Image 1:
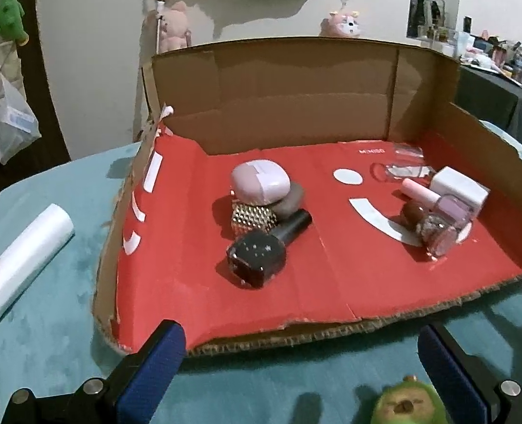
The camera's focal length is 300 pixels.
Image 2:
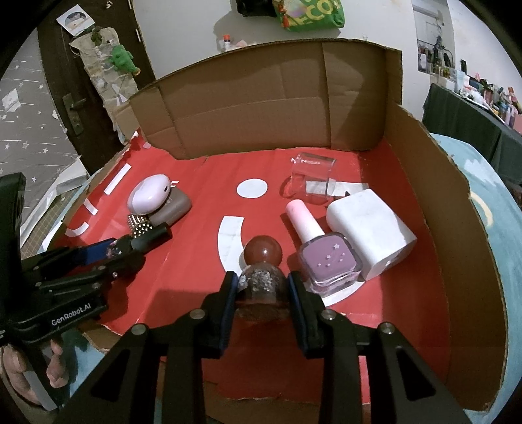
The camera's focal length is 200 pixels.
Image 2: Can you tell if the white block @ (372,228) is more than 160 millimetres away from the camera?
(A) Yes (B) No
(B)

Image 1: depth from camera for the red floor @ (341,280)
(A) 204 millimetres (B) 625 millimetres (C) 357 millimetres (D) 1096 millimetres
(A)

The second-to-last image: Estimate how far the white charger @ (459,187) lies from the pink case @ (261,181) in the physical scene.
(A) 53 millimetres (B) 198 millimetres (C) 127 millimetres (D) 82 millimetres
(B)

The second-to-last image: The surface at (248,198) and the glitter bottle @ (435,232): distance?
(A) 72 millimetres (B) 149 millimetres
(B)

